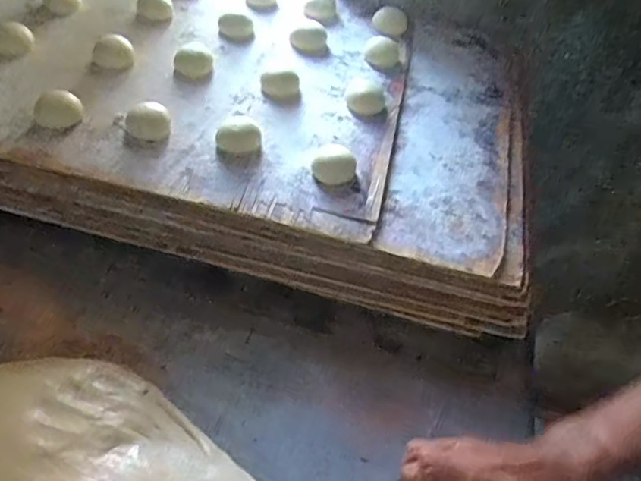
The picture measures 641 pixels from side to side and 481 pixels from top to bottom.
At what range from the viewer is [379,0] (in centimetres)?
81.4

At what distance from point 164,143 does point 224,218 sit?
4.32 inches

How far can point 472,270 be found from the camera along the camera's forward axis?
0.492 metres

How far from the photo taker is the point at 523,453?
436 millimetres

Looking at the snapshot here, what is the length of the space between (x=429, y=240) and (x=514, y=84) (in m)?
0.318

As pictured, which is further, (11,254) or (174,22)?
(174,22)

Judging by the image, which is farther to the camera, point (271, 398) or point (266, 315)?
point (266, 315)

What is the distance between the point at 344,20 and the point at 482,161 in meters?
0.306

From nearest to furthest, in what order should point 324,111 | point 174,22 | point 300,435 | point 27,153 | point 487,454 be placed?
point 487,454, point 300,435, point 27,153, point 324,111, point 174,22

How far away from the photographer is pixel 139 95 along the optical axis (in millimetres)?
593

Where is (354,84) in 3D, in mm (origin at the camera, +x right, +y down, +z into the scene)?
(41, -187, 632)

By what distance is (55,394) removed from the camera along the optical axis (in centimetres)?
42.8

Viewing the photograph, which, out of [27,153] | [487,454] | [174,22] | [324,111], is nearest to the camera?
[487,454]

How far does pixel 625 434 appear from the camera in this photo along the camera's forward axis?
16.23 inches

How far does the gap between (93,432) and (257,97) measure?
1.250ft

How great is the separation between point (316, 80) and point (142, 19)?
0.254 metres

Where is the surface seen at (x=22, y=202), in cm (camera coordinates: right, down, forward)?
(-32.0, -4.1, 55.9)

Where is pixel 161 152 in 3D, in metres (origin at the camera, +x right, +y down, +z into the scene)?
(-0.162, -0.089, 0.534)

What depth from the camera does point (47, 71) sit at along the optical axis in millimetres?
599

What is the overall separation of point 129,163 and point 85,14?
0.995 ft

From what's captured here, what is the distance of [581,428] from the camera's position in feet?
1.421

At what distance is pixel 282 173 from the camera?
532mm
